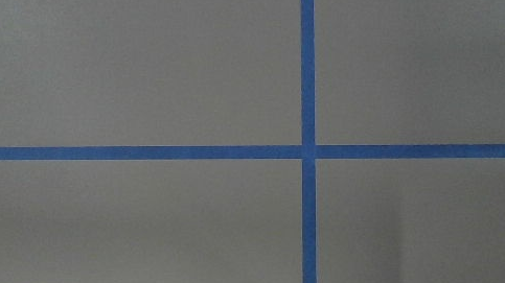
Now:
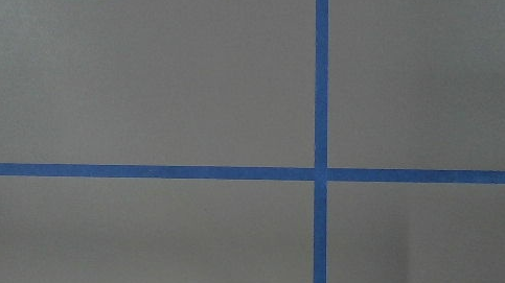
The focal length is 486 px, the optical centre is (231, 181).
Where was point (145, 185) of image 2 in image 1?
[126, 167]
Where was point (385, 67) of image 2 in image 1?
[375, 37]
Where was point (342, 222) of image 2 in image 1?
[332, 202]
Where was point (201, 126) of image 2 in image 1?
[182, 104]
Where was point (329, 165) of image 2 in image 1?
[317, 142]
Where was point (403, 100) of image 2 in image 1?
[394, 72]
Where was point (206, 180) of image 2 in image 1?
[189, 160]
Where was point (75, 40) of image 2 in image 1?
[48, 15]
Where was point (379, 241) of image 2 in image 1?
[370, 221]
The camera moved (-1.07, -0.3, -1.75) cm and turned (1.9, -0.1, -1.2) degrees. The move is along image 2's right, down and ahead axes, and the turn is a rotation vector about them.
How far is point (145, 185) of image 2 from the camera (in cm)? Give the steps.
Same point in image 1: (126, 167)
Lens distortion: small
With the camera's turn undone = (126, 167) rotated by (-1.9, 0.1, 1.2) degrees = (127, 181)
Disparity in x = 127 - 145 = -18 px
Pixels from centre = 127 - 231 = -104 px
Depth = (focal length * move right - pixels from centre * move ahead) / disparity = (486 * (-1.07) - (-104) * (-1.75)) / (-18) = (-520.02 - 182) / (-18) = -702.02 / (-18) = 39.0 cm
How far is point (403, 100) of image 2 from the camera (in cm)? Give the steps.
Same point in image 1: (394, 72)
Lens distortion: small
With the camera's turn undone = (394, 72) rotated by (-1.9, 0.1, 1.2) degrees = (396, 92)
Disparity in y = 92 - 100 = -8 px, too small to triangulate
Estimated depth: about 37.9 cm
